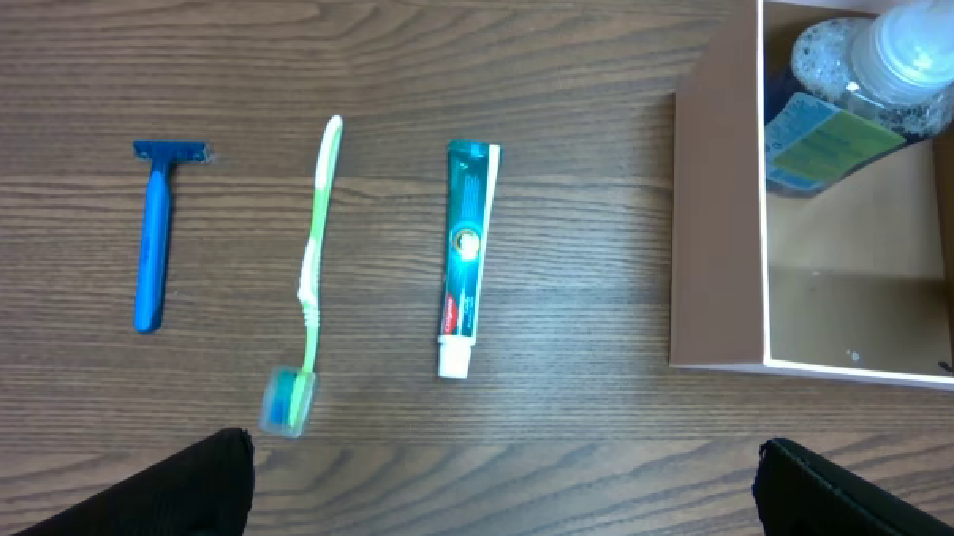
[request] Which way would a fan aimed from the soap bottle at (863, 98) at the green toothbrush at (290, 391) push the air, right or left as seen by the camera?
(1) right
(2) left
[reply] (2) left
[request] Which direction, left or right from the camera's perspective, does the green toothbrush at (290, 391) travel if someone pushes it directly toward the teal toothpaste tube at (472, 155)?
(1) left
(2) right
[reply] (2) right
[request] Reading this photo right to left, which comes first, the soap bottle at (863, 98) or the teal toothpaste tube at (472, 155)?
(1) the teal toothpaste tube
(2) the soap bottle
[reply] (2) the soap bottle
